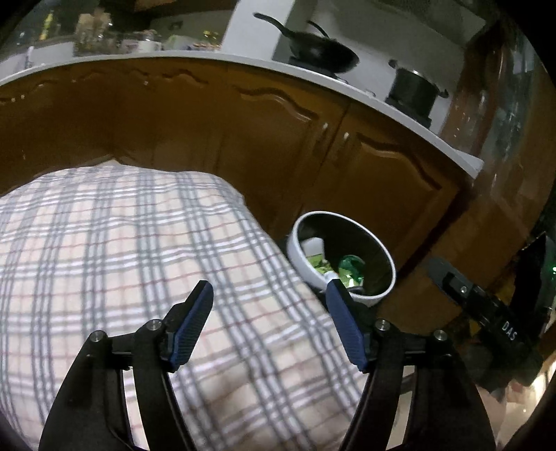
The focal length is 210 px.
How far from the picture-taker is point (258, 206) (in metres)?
0.86

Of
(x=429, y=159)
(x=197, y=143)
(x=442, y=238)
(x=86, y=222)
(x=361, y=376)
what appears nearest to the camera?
(x=361, y=376)

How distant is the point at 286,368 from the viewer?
0.18 meters

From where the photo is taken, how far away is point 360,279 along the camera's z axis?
352mm

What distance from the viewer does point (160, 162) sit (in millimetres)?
999

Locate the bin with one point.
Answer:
(342, 257)

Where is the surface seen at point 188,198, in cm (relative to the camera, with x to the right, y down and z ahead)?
(-13.5, -5.1, 34.8)

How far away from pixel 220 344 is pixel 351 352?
156 mm

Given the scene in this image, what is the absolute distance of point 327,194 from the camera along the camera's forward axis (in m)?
0.71

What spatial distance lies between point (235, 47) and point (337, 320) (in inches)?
49.52

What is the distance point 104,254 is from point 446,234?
0.95m

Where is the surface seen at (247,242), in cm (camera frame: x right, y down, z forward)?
(-3.0, 2.0, 31.1)

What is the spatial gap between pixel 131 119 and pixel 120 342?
52.91 inches

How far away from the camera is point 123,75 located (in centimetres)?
83.0

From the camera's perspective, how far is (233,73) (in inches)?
24.70

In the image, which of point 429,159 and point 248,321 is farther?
point 429,159

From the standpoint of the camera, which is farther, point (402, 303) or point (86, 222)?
point (402, 303)

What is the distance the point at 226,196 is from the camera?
0.39m
